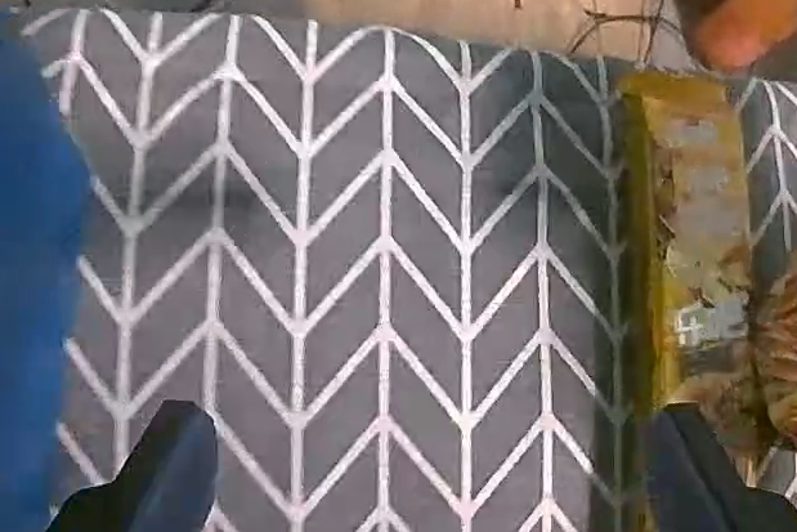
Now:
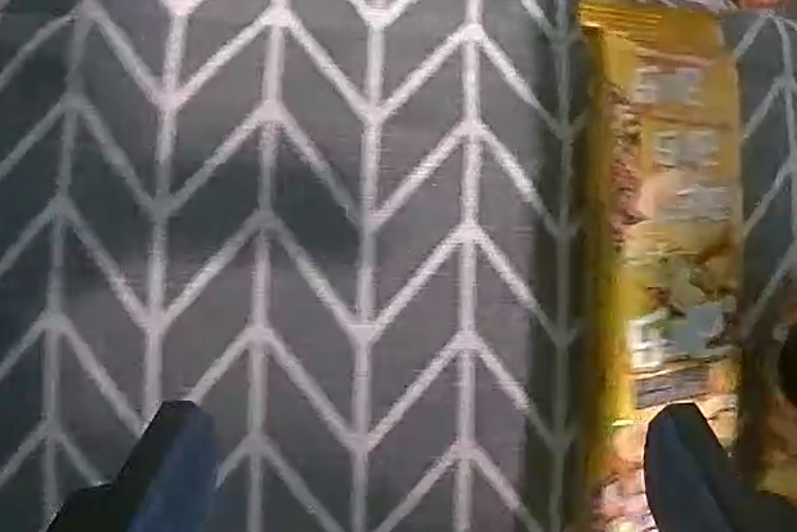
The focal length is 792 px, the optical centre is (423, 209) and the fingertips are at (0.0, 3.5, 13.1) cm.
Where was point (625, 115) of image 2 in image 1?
[662, 157]
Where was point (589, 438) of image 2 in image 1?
[642, 411]
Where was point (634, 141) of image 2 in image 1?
[669, 177]
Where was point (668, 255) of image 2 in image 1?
[700, 261]
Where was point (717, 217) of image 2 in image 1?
[733, 232]
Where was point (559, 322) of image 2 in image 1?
[613, 321]
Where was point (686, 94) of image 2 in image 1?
[705, 140]
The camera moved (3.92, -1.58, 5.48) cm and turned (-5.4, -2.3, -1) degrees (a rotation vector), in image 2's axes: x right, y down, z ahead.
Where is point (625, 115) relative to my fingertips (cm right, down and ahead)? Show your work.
Same point in image 1: (662, 157)
Lens distortion: too large to triangulate
Estimated depth ≈ 19.4 cm
Right of the camera ≈ 5.1 cm
Down from the camera ≈ -2.4 cm
Offset = (right, down, depth) - fingertips = (5.1, -2.4, 19.4) - (0.0, 3.5, 13.1) = (5.1, -5.9, 6.3) cm
Between the fingers? no
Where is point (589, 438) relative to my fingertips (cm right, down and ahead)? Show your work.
Same point in image 1: (642, 411)
Lens distortion: small
With the camera's turn undone = (642, 411) rotated by (5.4, 2.3, 1) degrees = (669, 339)
Shift in y = 339 - 438 = -99 px
Pixels from centre = 339 - 209 = 130 px
Depth = (focal length · move down - pixels from centre · move ahead) / shift = (792 · (-1.58) - 130 · 5.48) / (-99) = (-1251.36 - 712.4) / (-99) = -1963.76 / (-99) = 19.8 cm
Right of the camera ≈ 4.3 cm
Down from the camera ≈ 6.0 cm
Offset = (right, down, depth) - fingertips = (4.3, 6.0, 19.8) - (0.0, 3.5, 13.1) = (4.3, 2.5, 6.7) cm
Between the fingers? no
